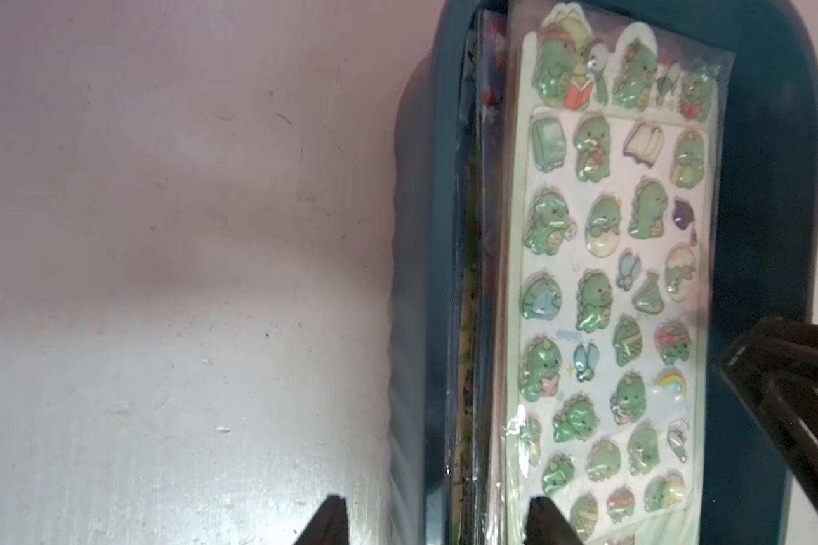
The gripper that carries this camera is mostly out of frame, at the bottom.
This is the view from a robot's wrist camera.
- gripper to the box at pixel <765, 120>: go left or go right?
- Right
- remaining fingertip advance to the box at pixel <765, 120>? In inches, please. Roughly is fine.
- Roughly 5 in
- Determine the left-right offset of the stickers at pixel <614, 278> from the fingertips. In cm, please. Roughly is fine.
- Right 7 cm
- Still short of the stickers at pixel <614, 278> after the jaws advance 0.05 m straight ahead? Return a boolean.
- True
